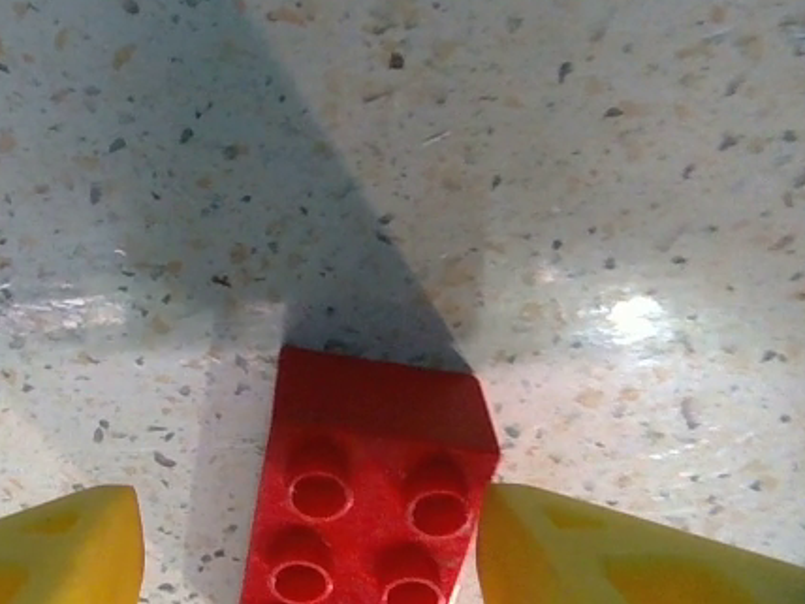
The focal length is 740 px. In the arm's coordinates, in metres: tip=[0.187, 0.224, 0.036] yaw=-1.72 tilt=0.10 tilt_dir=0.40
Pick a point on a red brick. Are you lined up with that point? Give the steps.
Red brick: pixel (360, 544)
Where the gripper would land: (311, 490)
Gap right in the picture ≈ 0.007 m
Gap up in the picture ≈ -0.011 m
Picture right, in the arm's axes = (cos(yaw), sin(yaw)) = (cos(-1.72), sin(-1.72)) = (-0.149, -0.989)
Picture up, in the arm's axes = (-sin(yaw), cos(yaw)) = (0.989, -0.149)
Move = gap right * picture right + gap up * picture up = 0.007 * (-0.149, -0.989) + (-0.011) * (0.989, -0.149) = (-0.012, -0.005) m
Target = tip + move = (0.187, 0.224) + (-0.012, -0.005) = (0.175, 0.219) m
Length of the move = sqrt((-0.012)^2 + (-0.005)^2) = 0.013 m
Lined up (within 0.02 m)? 0.013 < 0.02, so yes
